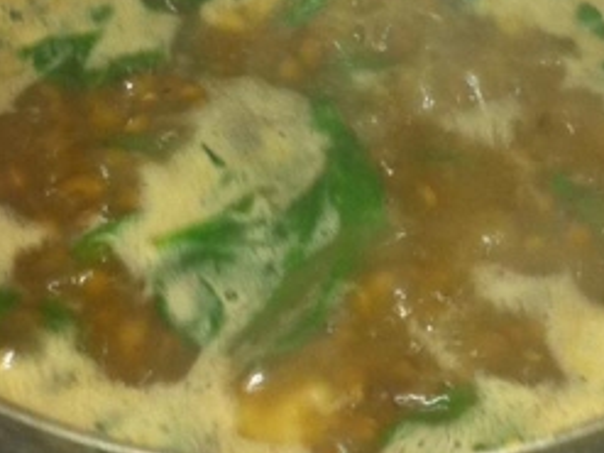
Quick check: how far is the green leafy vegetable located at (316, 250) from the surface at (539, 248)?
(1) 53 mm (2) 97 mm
1
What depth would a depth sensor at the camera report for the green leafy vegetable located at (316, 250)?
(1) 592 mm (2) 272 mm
1
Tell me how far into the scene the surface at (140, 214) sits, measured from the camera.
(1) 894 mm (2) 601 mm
2
